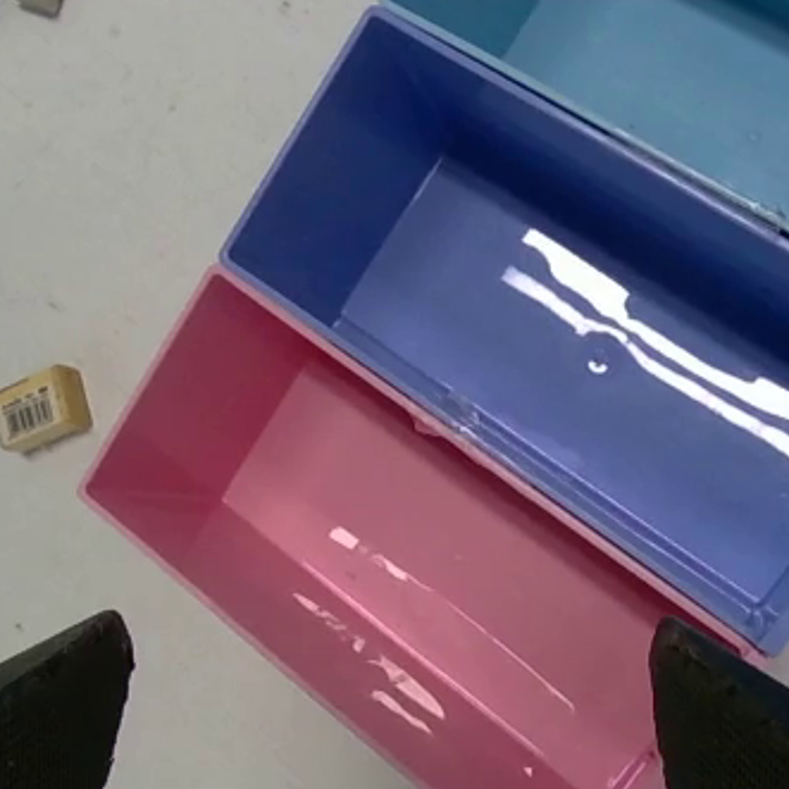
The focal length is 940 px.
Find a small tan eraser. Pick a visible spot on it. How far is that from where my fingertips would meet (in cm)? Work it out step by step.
Where the fingertips would meet: pixel (387, 638), depth ≈ 14.9 cm
Small tan eraser: pixel (41, 411), depth ≈ 33.2 cm
Forward = object depth − fingertip depth = 33.2 − 14.9 = 18.3 cm
Right of the fingertips ≈ -13.1 cm
Down from the fingertips ≈ -6.0 cm
Distance = √(forward² + right² + down²) = √(18.3² + (-13.1)² + (-6.0)²) = 23.3 cm
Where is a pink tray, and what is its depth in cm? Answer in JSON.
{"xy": [461, 628], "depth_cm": 28.8}
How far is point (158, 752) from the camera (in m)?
0.327
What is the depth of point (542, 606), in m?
0.280
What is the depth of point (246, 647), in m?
0.317
